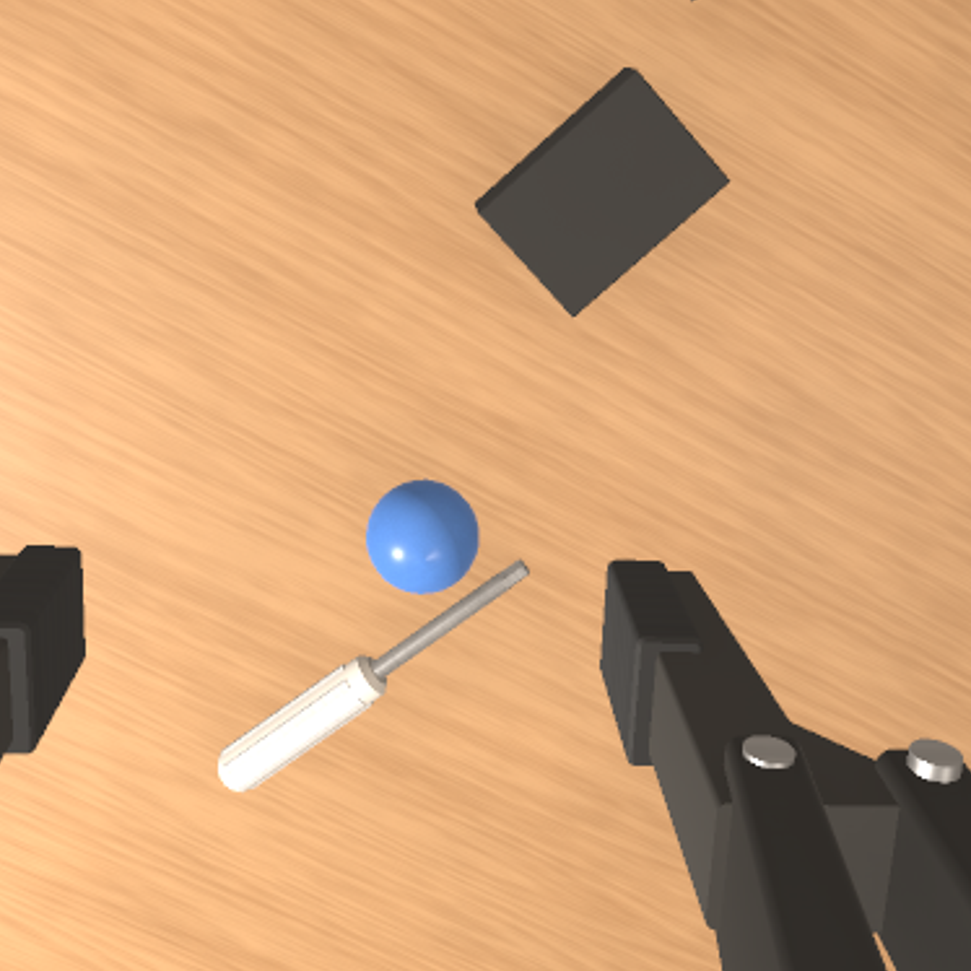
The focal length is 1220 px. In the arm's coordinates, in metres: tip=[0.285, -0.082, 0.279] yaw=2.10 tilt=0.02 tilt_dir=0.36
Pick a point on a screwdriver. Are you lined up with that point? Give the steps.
Screwdriver: at (341, 694)
Going straight down, the gripper lands at: (395, 226)
Gap right in the picture ≈ -0.016 m
Gap up in the picture ≈ -0.184 m
Picture right, in the arm's axes = (cos(yaw), sin(yaw)) = (cos(2.10), sin(2.10)) = (-0.505, 0.863)
Picture up, in the arm's axes = (-sin(yaw), cos(yaw)) = (-0.863, -0.505)
Move = gap right * picture right + gap up * picture up = -0.016 * (-0.505, 0.863) + (-0.184) * (-0.863, -0.505) = (0.167, 0.079) m
Target = tip + move = (0.285, -0.082) + (0.167, 0.079) = (0.452, -0.003) m
Length of the move = sqrt(0.167^2 + 0.079^2) = 0.185 m
Lined up (within 0.02 m)? 0.185 >= 0.02, so no
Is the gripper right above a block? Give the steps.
Block: at (601, 190)
Going straight down, the gripper lands at: (395, 226)
Gap right in the picture ≈ 0.071 m
Gap up in the picture ≈ 0.019 m
Picture right, in the arm's axes = (cos(yaw), sin(yaw)) = (cos(2.10), sin(2.10)) = (-0.505, 0.863)
Picture up, in the arm's axes = (-sin(yaw), cos(yaw)) = (-0.863, -0.505)
Move = gap right * picture right + gap up * picture up = 0.071 * (-0.505, 0.863) + 0.019 * (-0.863, -0.505) = (-0.052, 0.052) m
Target = tip + move = (0.285, -0.082) + (-0.052, 0.052) = (0.233, -0.030) m
Length of the move = sqrt((-0.052)^2 + 0.052^2) = 0.074 m
Lined up (within 0.02 m)? 0.074 >= 0.02, so no
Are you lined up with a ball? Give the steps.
Ball: at (421, 536)
Going straight down, the gripper lands at: (395, 226)
Gap right in the picture ≈ 0.012 m
Gap up in the picture ≈ -0.106 m
Picture right, in the arm's axes = (cos(yaw), sin(yaw)) = (cos(2.10), sin(2.10)) = (-0.505, 0.863)
Picture up, in the arm's axes = (-sin(yaw), cos(yaw)) = (-0.863, -0.505)
Move = gap right * picture right + gap up * picture up = 0.012 * (-0.505, 0.863) + (-0.106) * (-0.863, -0.505) = (0.085, 0.064) m
Target = tip + move = (0.285, -0.082) + (0.085, 0.064) = (0.370, -0.018) m
Length of the move = sqrt(0.085^2 + 0.064^2) = 0.106 m
Lined up (within 0.02 m)? 0.106 >= 0.02, so no
